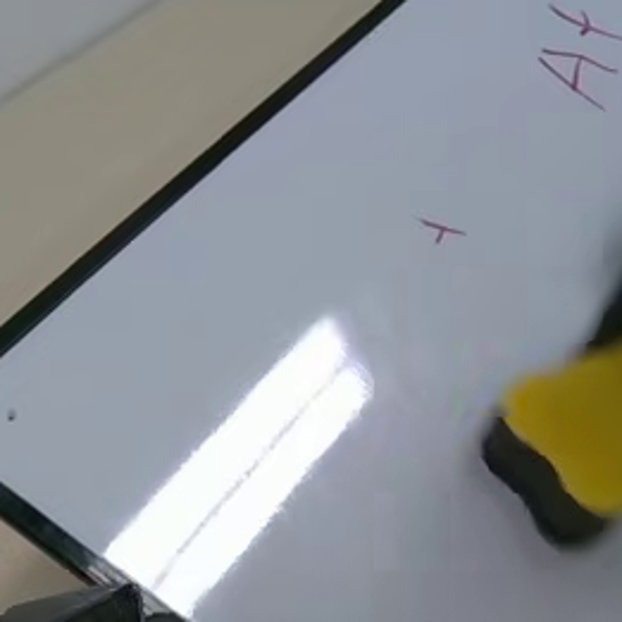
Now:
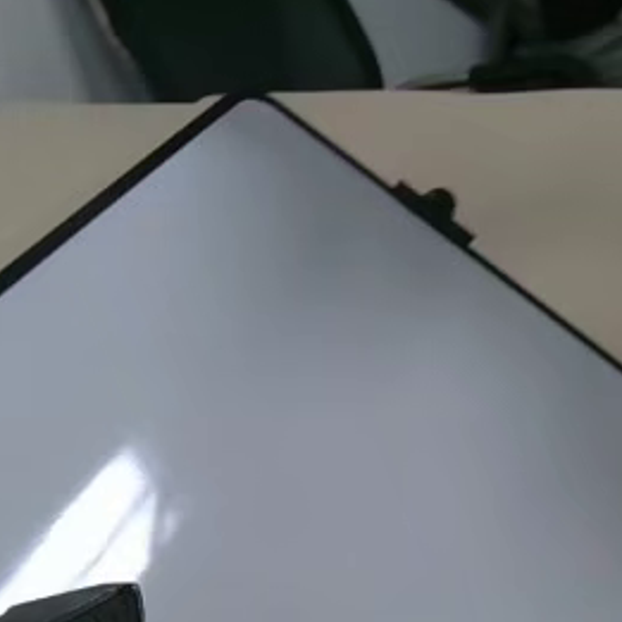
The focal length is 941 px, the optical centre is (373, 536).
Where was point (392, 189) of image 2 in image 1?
out of view
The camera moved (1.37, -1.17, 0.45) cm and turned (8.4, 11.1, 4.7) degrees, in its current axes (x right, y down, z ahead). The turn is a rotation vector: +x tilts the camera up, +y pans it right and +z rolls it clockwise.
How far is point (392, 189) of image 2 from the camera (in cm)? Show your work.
Match in image 1: out of view, so can't triangulate
Depth by eye ≈ 35.1 cm
